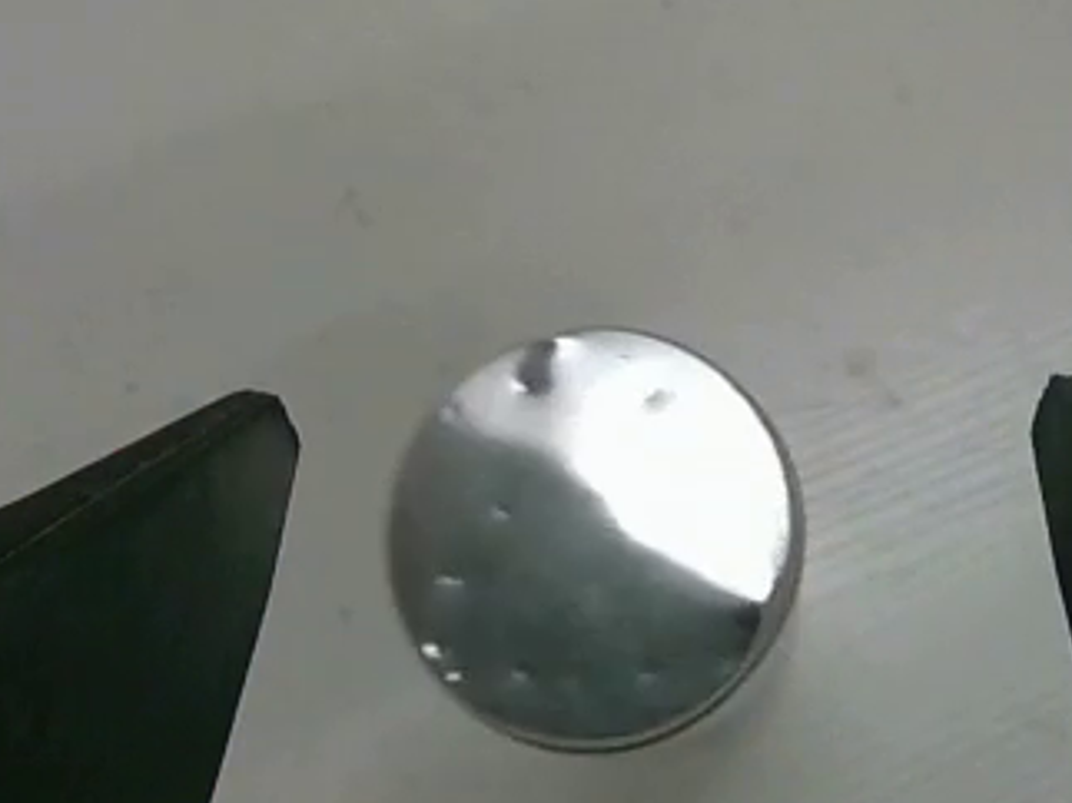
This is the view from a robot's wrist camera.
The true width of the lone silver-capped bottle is 6 cm.
